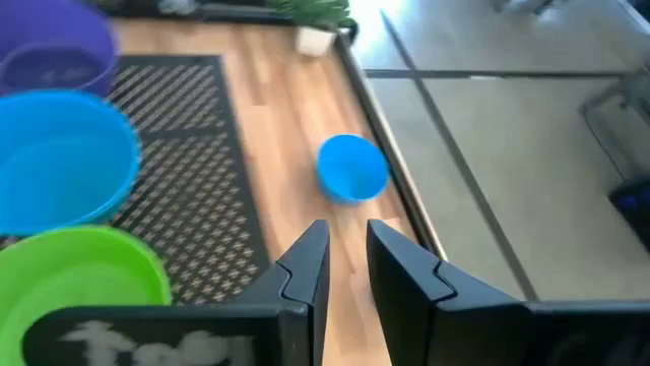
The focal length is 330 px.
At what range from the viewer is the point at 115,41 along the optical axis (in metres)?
0.314

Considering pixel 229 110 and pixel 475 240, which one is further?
pixel 475 240

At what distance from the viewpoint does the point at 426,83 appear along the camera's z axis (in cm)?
216.5

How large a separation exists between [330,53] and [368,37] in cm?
169.1

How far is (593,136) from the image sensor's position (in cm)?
245.4

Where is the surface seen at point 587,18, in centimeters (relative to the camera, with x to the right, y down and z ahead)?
(278.7, -172.6, 347.9)

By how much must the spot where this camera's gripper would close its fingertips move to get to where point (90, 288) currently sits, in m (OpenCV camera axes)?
(-0.180, 0.059, 0.129)

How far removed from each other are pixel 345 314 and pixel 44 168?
375 millimetres

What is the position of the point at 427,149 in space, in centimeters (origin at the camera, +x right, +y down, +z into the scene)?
(57.8, -18.0, 187.2)

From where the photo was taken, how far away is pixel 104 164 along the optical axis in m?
0.288

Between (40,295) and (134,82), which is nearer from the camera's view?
(40,295)

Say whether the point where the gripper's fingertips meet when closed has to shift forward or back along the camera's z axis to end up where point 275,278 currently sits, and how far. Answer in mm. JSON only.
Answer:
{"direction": "back", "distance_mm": 42}

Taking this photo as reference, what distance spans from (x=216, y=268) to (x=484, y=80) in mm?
2573

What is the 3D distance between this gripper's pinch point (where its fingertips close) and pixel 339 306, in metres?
0.383

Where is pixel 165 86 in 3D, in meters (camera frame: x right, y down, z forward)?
(-0.173, -0.103, 0.359)

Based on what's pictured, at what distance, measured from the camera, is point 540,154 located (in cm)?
216.9

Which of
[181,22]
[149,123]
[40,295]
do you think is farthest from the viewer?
[181,22]

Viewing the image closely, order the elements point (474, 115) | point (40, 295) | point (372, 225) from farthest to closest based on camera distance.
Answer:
point (474, 115), point (40, 295), point (372, 225)

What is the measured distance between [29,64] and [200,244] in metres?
0.248

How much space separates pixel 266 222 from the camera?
0.485 meters

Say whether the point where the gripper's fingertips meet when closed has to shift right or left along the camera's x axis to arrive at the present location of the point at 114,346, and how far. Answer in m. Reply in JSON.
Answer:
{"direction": "left", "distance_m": 0.034}

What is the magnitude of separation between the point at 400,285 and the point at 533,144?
8.337ft

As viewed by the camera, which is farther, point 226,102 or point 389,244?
point 226,102

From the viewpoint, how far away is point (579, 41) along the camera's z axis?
3167mm

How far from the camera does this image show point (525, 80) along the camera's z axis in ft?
8.365

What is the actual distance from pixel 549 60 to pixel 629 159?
1.006m

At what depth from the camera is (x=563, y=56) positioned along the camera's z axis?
115.15 inches
